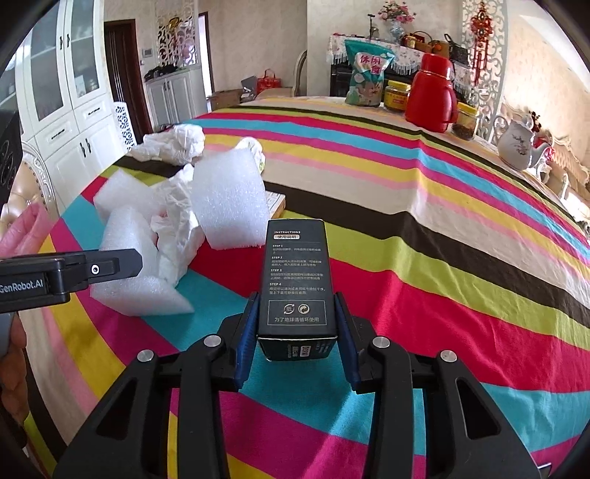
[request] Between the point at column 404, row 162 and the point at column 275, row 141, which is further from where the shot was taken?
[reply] point at column 275, row 141
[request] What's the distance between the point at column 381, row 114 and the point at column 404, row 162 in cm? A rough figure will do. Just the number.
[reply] 35
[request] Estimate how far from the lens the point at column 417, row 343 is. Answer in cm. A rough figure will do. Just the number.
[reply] 14
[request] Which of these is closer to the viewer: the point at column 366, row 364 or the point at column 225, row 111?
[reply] point at column 366, row 364
